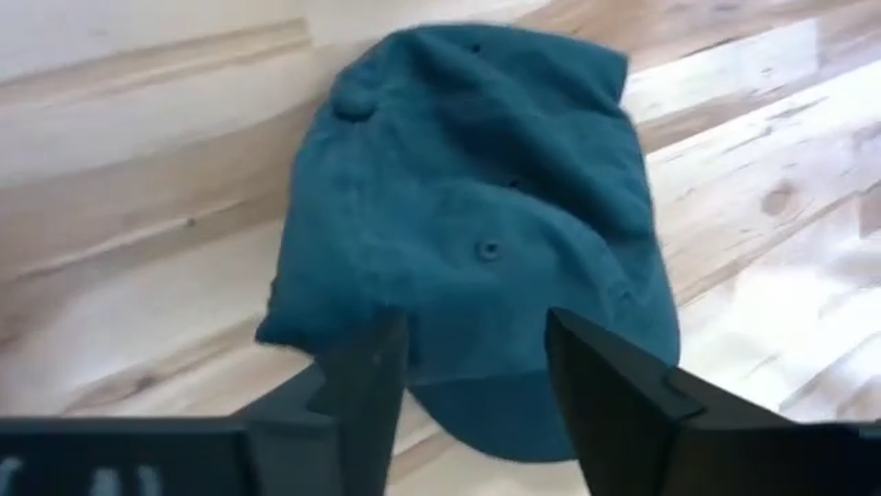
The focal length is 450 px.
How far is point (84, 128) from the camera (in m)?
0.145
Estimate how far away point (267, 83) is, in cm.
16.5
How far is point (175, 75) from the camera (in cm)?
15.3
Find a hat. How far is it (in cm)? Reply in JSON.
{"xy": [470, 222], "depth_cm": 14.6}
